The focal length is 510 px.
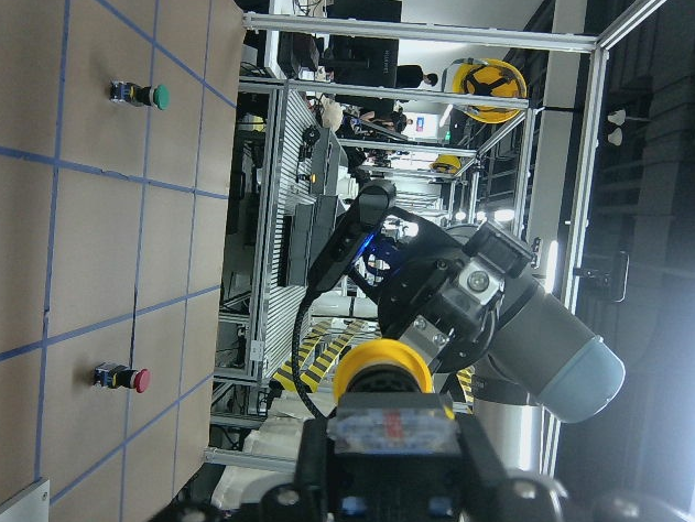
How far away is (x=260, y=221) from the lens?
6.472 feet

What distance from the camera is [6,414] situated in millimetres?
625

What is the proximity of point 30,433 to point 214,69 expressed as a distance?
845mm

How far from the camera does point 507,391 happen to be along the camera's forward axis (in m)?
0.49

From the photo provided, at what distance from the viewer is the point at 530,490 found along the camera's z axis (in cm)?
10.7

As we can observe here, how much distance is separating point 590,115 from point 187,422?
4.154 feet

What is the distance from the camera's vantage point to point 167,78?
952mm

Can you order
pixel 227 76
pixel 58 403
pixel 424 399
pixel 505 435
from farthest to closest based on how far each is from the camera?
1. pixel 227 76
2. pixel 58 403
3. pixel 505 435
4. pixel 424 399

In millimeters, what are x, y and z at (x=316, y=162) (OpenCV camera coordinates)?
(-155, -498, 2580)

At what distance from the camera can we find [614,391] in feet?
1.34

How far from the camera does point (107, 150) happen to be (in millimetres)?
783

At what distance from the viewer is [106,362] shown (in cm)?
84.6

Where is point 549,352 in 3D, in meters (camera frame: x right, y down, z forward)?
(0.160, 0.073, 0.405)

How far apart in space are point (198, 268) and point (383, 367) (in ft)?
3.60

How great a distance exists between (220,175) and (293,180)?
3.072ft

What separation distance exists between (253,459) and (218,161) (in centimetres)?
79.0

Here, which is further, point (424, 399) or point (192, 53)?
point (192, 53)

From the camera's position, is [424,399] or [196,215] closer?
[424,399]

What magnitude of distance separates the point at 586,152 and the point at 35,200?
1224 mm

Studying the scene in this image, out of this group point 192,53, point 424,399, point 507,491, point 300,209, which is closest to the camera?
point 507,491

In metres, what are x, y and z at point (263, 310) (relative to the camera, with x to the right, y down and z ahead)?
(-0.324, 0.190, 1.979)

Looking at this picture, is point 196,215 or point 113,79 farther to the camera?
point 196,215

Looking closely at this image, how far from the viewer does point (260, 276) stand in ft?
6.39
